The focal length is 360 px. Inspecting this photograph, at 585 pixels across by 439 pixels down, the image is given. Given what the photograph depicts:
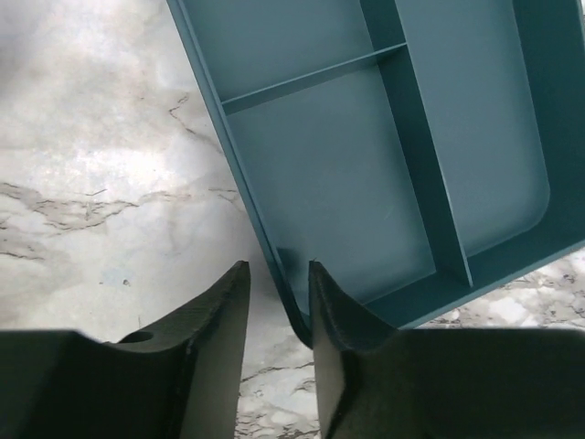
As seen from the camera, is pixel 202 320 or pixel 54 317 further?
pixel 54 317

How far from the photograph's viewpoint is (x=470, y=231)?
175mm

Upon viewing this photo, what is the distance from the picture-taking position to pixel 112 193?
142 mm

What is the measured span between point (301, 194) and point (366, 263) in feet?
0.15

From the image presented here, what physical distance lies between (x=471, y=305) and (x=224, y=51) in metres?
0.17

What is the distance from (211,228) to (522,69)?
0.546 ft

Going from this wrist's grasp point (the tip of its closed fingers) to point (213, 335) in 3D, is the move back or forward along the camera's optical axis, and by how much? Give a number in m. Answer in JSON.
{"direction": "back", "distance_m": 0.061}

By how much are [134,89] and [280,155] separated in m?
0.06

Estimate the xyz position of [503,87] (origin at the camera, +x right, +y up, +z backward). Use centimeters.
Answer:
(10.0, 6.6, -17.1)

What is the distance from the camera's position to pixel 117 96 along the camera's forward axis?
0.453 ft

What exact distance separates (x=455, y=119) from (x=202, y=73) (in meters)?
0.12

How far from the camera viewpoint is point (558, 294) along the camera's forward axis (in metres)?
0.20

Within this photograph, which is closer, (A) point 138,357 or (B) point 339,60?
(A) point 138,357

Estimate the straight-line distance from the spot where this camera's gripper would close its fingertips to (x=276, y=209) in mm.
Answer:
26

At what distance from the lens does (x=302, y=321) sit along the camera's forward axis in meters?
0.14

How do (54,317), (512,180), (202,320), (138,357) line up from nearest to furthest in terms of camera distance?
(138,357)
(202,320)
(54,317)
(512,180)

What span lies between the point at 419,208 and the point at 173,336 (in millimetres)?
129

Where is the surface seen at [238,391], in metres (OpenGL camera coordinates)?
(-0.020, -0.059, -0.126)

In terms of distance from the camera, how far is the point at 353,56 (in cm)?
15.3

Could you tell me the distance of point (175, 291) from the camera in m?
0.15

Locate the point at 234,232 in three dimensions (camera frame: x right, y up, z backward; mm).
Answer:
(-26, -4, -155)

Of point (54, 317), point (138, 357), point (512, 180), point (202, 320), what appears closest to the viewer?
point (138, 357)

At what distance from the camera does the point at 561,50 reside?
0.520ft

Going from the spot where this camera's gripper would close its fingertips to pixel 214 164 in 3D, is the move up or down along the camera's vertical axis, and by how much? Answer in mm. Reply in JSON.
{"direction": "up", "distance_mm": 44}

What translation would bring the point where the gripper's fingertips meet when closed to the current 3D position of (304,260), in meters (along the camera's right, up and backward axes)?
(0.011, 0.003, -0.011)

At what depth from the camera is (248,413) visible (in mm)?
167

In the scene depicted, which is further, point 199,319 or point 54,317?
point 54,317
